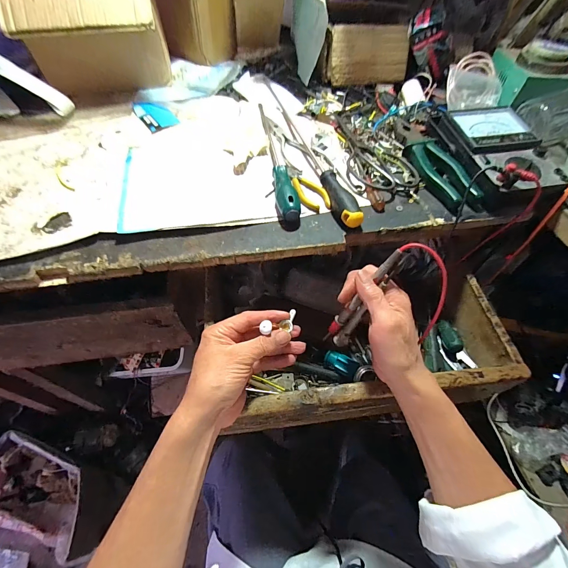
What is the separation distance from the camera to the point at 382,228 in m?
0.391

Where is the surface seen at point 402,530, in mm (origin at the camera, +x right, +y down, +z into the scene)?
(173, 361, 443)

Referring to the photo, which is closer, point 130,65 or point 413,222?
point 413,222

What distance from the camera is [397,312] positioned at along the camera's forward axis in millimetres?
309

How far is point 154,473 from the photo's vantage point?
0.269m

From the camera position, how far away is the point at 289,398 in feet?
1.138

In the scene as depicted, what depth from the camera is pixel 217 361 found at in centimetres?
30.9

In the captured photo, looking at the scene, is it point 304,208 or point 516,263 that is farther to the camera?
point 516,263

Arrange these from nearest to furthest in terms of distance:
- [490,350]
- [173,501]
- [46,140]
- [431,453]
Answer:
[173,501]
[431,453]
[490,350]
[46,140]

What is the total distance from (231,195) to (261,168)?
71 mm

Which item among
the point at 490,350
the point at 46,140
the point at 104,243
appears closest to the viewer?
the point at 104,243

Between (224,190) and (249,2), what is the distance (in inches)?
14.88

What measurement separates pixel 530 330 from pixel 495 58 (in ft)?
1.843

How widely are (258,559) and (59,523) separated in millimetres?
647

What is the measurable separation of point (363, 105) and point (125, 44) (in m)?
0.402

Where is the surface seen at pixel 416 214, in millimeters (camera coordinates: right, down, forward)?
(178, -93, 405)

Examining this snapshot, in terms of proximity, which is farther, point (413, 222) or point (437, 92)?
point (437, 92)

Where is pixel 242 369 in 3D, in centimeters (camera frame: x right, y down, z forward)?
(-4.3, 8.8, 31.2)

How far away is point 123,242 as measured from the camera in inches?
14.55

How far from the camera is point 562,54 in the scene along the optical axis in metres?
0.451

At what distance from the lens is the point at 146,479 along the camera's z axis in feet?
0.876

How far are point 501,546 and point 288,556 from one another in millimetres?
309

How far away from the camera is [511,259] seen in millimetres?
502
